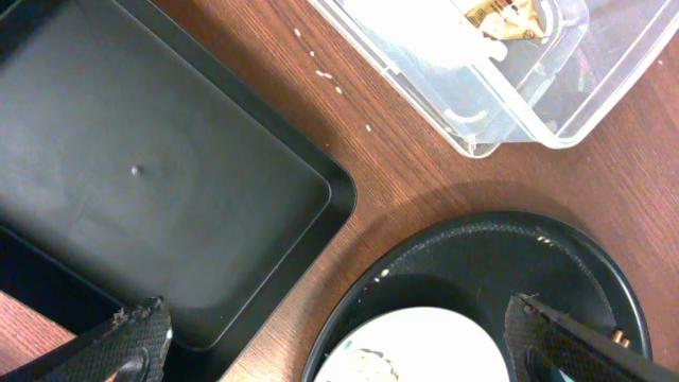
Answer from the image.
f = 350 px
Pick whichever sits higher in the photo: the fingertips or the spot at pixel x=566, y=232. The spot at pixel x=566, y=232 is higher in the photo.
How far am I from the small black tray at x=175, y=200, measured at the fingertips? Around 201 mm to the small black tray at x=175, y=200.
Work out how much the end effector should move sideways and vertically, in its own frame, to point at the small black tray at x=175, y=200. The alignment correction needed for the small black tray at x=175, y=200 in gripper coordinates is 121 mm to the left and 45 mm down.
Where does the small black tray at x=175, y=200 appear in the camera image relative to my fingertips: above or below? In the camera image, the small black tray at x=175, y=200 is above the fingertips.
